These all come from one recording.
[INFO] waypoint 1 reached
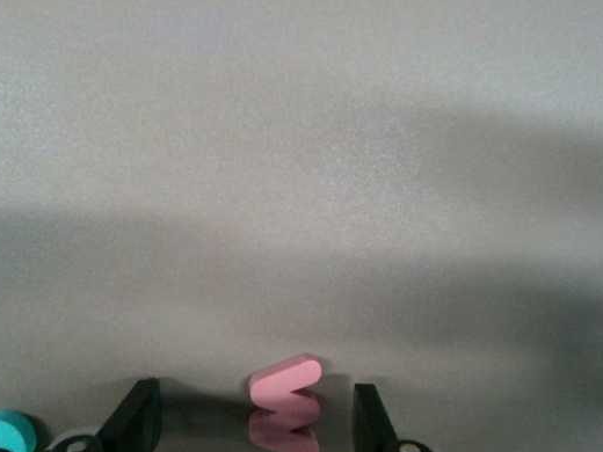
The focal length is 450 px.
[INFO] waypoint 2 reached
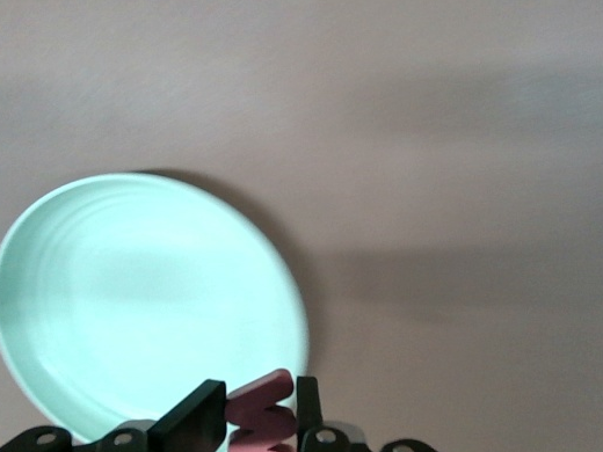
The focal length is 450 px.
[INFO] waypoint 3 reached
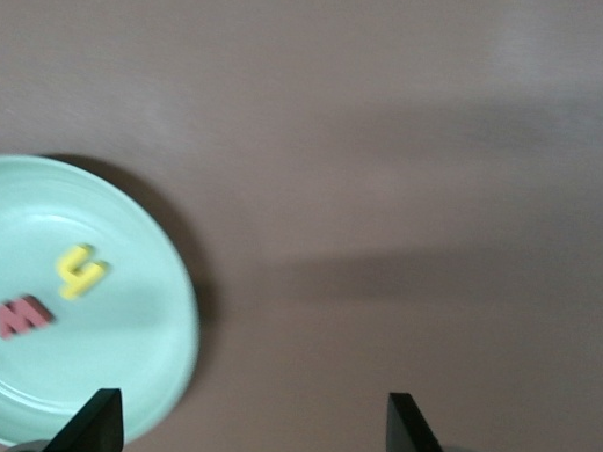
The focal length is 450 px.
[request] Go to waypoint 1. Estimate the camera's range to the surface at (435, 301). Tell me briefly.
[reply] Relative to the camera, the surface at (435, 301) sits at a depth of 16.3 centimetres.
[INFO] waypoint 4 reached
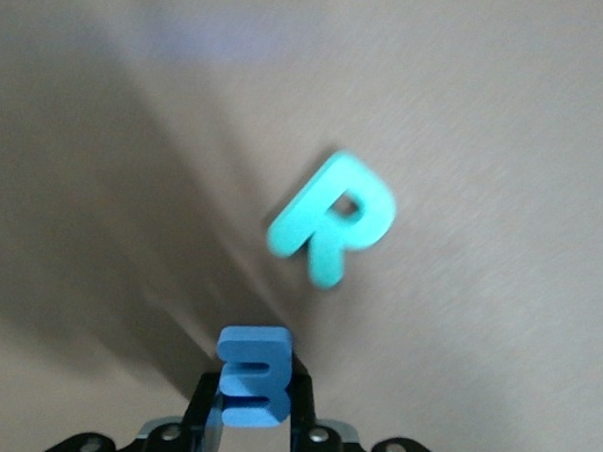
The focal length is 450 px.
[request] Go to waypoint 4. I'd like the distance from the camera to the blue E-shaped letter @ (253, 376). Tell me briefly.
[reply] The blue E-shaped letter @ (253, 376) has a depth from the camera of 14.2 centimetres.
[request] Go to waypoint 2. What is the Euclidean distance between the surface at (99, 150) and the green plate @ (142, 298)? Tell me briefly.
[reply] From the surface at (99, 150) to the green plate @ (142, 298) it is 9.6 centimetres.
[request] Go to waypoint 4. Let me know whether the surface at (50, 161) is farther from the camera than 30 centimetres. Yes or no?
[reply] no
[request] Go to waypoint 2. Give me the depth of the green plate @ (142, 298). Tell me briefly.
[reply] The green plate @ (142, 298) appears at a camera distance of 28.8 centimetres.
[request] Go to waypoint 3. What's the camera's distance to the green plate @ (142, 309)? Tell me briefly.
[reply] The depth of the green plate @ (142, 309) is 28.9 centimetres.
